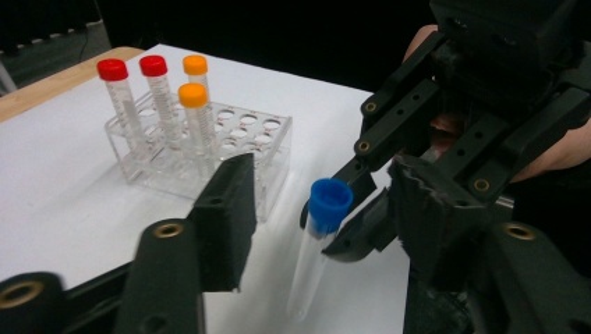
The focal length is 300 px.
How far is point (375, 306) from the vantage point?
0.784 ft

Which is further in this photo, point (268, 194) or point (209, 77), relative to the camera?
point (209, 77)

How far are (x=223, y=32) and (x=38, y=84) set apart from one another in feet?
2.403

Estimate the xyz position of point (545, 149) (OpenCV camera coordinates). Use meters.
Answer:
(0.099, -0.007, 0.119)

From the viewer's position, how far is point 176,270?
0.190 feet

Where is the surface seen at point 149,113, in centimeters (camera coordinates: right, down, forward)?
(-14.2, -5.3, 29.5)

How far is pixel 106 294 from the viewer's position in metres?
0.066

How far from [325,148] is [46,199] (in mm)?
301

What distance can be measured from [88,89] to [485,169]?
0.517 m

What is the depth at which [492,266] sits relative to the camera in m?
0.061

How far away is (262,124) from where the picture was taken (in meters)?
0.294

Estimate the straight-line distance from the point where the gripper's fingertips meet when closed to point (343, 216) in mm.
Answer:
15

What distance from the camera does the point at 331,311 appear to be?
23.4 centimetres

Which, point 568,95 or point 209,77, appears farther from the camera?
point 209,77

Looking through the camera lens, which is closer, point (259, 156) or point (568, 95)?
point (568, 95)

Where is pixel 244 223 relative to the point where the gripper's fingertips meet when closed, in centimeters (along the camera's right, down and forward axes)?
(-2.5, 0.9, -2.4)

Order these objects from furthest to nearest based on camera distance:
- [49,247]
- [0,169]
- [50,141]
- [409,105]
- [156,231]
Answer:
[50,141]
[0,169]
[49,247]
[409,105]
[156,231]

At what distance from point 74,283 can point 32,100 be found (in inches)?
14.10

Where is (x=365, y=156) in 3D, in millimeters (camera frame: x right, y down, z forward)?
(34, -5, 146)

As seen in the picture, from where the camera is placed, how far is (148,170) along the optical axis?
1.000ft

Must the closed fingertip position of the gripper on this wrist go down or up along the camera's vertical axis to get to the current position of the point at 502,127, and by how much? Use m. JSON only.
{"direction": "up", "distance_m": 0.024}

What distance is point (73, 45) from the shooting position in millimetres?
1951

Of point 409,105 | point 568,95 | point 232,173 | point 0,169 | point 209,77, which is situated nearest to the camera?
point 232,173

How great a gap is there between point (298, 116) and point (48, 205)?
0.996ft

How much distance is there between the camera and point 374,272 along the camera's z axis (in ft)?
0.858

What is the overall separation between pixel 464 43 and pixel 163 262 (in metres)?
0.149

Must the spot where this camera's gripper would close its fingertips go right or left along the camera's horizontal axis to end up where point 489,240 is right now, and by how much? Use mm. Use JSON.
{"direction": "right", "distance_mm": 32}
